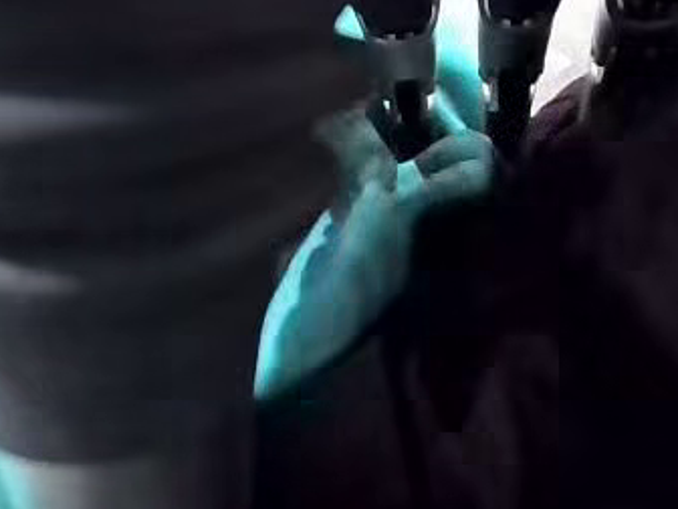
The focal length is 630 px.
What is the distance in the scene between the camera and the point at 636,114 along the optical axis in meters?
0.14

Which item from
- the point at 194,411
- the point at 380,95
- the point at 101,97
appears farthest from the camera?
the point at 380,95

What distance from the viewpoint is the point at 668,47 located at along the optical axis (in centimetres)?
13.0

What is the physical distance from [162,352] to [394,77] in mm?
87

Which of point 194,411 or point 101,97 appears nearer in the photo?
point 101,97

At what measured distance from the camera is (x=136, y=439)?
7.5 centimetres

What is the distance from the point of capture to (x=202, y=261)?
0.07m

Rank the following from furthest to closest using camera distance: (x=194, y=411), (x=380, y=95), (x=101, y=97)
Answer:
1. (x=380, y=95)
2. (x=194, y=411)
3. (x=101, y=97)

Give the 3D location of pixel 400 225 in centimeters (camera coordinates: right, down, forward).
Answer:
(1.3, -0.6, 13.1)

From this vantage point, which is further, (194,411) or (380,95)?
(380,95)

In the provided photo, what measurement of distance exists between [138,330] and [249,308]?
12 millimetres

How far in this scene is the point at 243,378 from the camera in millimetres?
79

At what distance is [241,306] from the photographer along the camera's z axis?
0.07m

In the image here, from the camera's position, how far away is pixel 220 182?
0.206 feet

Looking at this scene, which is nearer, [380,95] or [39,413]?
[39,413]

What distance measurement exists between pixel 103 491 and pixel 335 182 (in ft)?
0.15

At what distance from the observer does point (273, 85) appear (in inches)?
2.42

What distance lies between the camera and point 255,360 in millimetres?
81

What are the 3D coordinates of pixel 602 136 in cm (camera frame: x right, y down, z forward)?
(6.1, -2.7, 14.3)

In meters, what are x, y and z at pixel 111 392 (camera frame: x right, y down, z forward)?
(-0.024, 0.015, 0.071)

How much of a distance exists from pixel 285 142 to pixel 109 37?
19 millimetres
